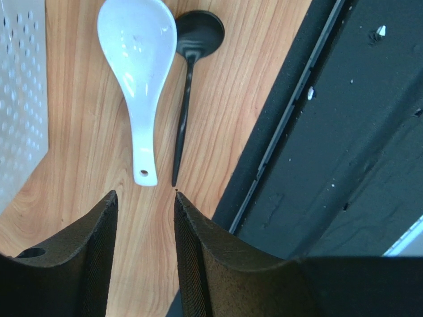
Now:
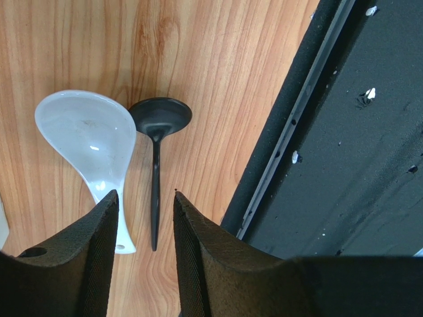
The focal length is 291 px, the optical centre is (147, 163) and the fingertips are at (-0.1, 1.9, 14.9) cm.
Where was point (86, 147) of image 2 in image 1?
[132, 58]
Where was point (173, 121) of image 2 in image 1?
[207, 44]
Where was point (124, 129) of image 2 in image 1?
[166, 44]
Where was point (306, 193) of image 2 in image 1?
[319, 134]
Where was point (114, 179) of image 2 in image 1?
[149, 101]
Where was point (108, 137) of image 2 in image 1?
[151, 53]
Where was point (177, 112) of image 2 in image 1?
[212, 35]
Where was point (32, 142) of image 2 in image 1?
[86, 57]
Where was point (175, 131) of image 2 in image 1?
[207, 54]
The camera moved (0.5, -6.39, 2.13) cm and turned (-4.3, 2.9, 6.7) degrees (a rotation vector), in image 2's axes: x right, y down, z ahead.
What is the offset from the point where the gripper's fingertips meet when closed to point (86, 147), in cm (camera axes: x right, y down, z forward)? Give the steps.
In image 1: (132, 58)
Lens distortion: small
Without the rotation = (132, 58) rotated by (4.3, -2.9, -6.7) degrees = (103, 35)
Disparity in y = 35 - 147 = -112 px
Pixels from centre = 35 - 163 = -128 px
Depth = (focal length * move down - pixels from centre * move ahead) / disparity = (291 * (-6.39) - (-128) * 2.13) / (-112) = (-1859.49 - (-272.64)) / (-112) = -1586.85 / (-112) = 14.2 cm
Right of the camera = (x - centre x) * depth / focal length = (86 - 147) * 14.2 / 291 = -3.0 cm
Down from the camera = (y - centre y) * depth / focal length = (147 - 163) * 14.2 / 291 = -0.8 cm
From the fingertips = (right, down, depth) - fingertips = (-3.0, -0.8, 14.2) - (-0.1, 1.9, 14.9) = (-2.9, -2.7, -0.7) cm
Would closing now pinch that exact spot? no
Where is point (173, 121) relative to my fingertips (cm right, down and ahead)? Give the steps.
In image 1: (207, 44)
Lens distortion: small
Without the rotation = (207, 44) rotated by (4.3, -2.9, -6.7) degrees = (178, 13)
Disparity in y = 13 - 121 = -108 px
Pixels from centre = 13 - 163 = -150 px
Depth = (focal length * move down - pixels from centre * move ahead) / disparity = (291 * (-6.39) - (-150) * 2.13) / (-108) = (-1859.49 - (-319.5)) / (-108) = -1539.99 / (-108) = 14.3 cm
Right of the camera = (x - centre x) * depth / focal length = (173 - 147) * 14.3 / 291 = 1.3 cm
Down from the camera = (y - centre y) * depth / focal length = (121 - 163) * 14.3 / 291 = -2.1 cm
From the fingertips = (right, down, depth) - fingertips = (1.3, -2.1, 14.3) - (-0.1, 1.9, 14.9) = (1.4, -4.0, -0.6) cm
Would closing now pinch that exact spot? no
